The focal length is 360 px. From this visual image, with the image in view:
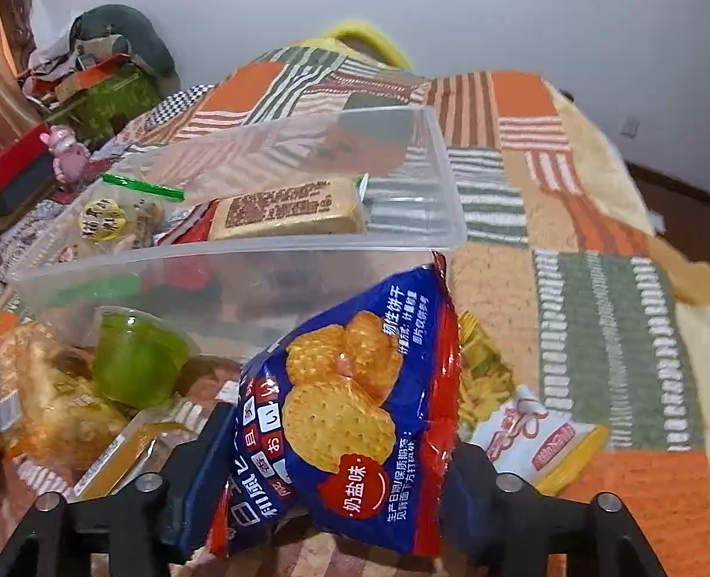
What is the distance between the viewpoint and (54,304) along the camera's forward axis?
15.9cm

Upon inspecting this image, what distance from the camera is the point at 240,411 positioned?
0.10 meters

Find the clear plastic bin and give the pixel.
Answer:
(243, 281)

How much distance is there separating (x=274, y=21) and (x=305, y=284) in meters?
1.60

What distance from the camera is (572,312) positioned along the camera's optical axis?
0.17 m

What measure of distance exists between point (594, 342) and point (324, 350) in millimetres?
144

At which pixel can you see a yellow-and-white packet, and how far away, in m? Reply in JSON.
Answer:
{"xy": [536, 440], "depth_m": 0.100}

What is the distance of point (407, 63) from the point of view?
4.257 ft

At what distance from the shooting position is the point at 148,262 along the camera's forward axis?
0.13 metres

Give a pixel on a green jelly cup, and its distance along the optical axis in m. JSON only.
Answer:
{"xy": [137, 358], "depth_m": 0.136}

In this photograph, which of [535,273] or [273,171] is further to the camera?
[273,171]

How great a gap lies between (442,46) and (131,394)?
1.56 m

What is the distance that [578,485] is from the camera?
108 millimetres

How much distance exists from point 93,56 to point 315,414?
194.5 centimetres

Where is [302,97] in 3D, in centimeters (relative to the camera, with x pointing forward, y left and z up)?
(53.3, 7.8, 31.5)

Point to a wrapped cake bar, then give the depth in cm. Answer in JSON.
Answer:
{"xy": [290, 211], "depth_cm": 16.1}

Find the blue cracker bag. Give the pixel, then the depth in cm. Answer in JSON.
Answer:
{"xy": [337, 434], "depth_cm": 8.2}

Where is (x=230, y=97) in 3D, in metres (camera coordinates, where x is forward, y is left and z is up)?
(0.606, 0.231, 0.376)

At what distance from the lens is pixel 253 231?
156 millimetres

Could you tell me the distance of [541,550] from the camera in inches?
1.96

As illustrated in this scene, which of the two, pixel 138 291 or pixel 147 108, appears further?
pixel 147 108

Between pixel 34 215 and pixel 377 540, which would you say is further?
pixel 34 215
